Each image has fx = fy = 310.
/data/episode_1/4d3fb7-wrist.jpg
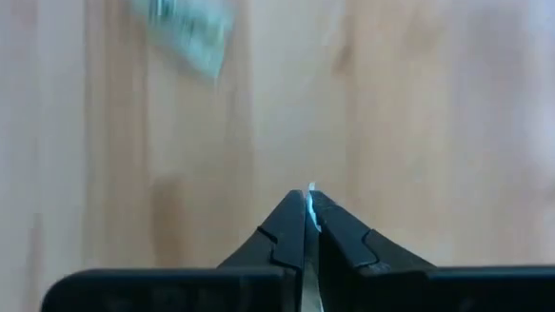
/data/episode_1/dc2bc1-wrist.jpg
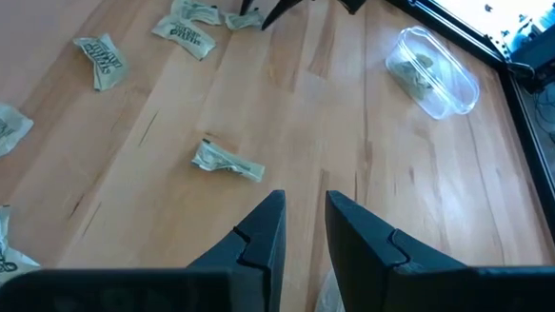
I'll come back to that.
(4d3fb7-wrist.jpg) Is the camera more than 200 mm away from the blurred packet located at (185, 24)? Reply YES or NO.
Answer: NO.
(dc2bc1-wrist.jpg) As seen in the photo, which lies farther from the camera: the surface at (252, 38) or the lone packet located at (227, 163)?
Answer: The surface at (252, 38).
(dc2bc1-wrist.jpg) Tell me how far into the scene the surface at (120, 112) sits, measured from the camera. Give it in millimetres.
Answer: 256 mm.
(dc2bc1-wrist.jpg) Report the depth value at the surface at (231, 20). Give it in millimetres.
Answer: 360 mm.
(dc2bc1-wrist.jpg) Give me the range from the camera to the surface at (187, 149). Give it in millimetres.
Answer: 267 mm.
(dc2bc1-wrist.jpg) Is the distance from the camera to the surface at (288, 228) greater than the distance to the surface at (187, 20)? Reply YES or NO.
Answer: NO.
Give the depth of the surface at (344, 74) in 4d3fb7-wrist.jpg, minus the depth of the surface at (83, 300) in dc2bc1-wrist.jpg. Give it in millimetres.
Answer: 101 mm.
